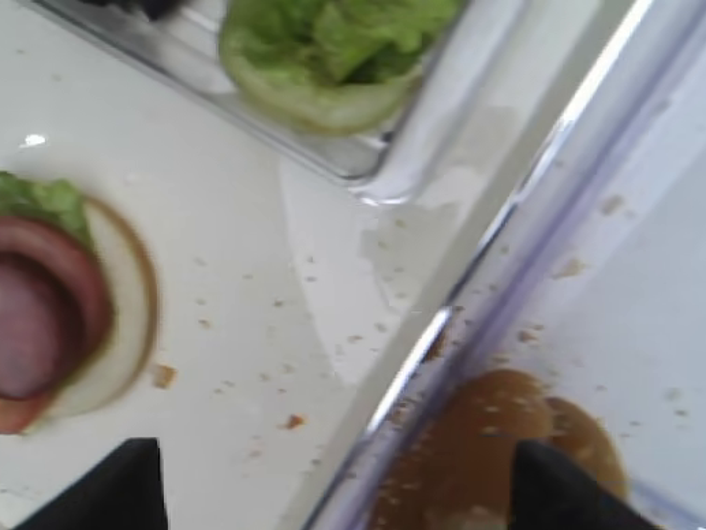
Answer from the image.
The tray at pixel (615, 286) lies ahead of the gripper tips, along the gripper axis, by 109 mm.
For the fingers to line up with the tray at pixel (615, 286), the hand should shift 92 mm right.
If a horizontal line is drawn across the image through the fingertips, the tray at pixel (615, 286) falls above it.
